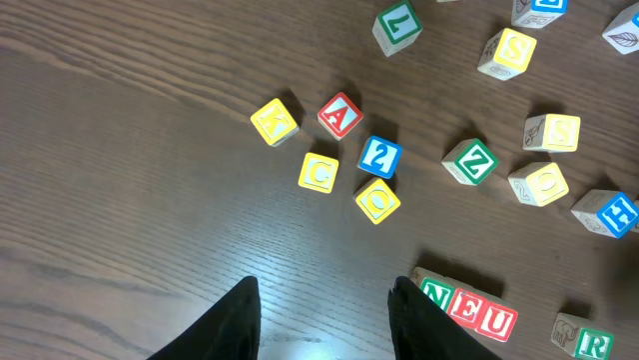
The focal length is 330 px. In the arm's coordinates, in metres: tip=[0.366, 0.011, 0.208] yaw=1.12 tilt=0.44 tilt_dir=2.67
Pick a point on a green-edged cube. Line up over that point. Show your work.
Green-edged cube: pixel (469, 161)
Going straight down, the gripper lands at: (317, 211)
Error right in the picture: about 0.130 m
Error up in the picture: about 0.048 m
Picture right, in the arm's axes = (cos(yaw), sin(yaw)) = (cos(1.12), sin(1.12)) = (0.436, 0.900)
Picture up, in the arm's axes = (-sin(yaw), cos(yaw)) = (-0.900, 0.436)
Move = error right * picture right + error up * picture up = 0.130 * (0.436, 0.900) + 0.048 * (-0.900, 0.436) = (0.013, 0.138) m
Goal = tip + move = (0.366, 0.011) + (0.013, 0.138) = (0.379, 0.149) m
Distance to move = sqrt(0.013^2 + 0.138^2) = 0.139 m
Lined up before moving (within 0.02 m)? 0.139 >= 0.02, so no
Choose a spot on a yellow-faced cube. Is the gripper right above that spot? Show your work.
Yellow-faced cube: pixel (377, 201)
Going straight down, the gripper lands at: (317, 211)
Error right in the picture: about 0.052 m
Error up in the picture: about 0.013 m
Picture right, in the arm's axes = (cos(yaw), sin(yaw)) = (cos(1.12), sin(1.12)) = (0.436, 0.900)
Picture up, in the arm's axes = (-sin(yaw), cos(yaw)) = (-0.900, 0.436)
Move = error right * picture right + error up * picture up = 0.052 * (0.436, 0.900) + 0.013 * (-0.900, 0.436) = (0.011, 0.052) m
Goal = tip + move = (0.366, 0.011) + (0.011, 0.052) = (0.377, 0.063) m
Distance to move = sqrt(0.011^2 + 0.052^2) = 0.053 m
Lined up (within 0.02 m)? 0.053 >= 0.02, so no
